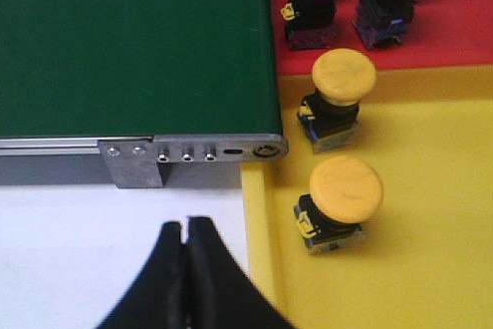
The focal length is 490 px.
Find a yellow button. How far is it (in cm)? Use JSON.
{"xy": [347, 187], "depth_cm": 26.2}
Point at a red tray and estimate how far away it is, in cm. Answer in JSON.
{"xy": [457, 30], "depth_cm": 40.2}
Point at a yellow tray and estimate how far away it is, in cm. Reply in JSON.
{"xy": [408, 300], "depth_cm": 30.3}
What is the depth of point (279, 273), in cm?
30.7
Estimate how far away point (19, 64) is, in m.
0.33
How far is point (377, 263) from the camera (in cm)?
31.5
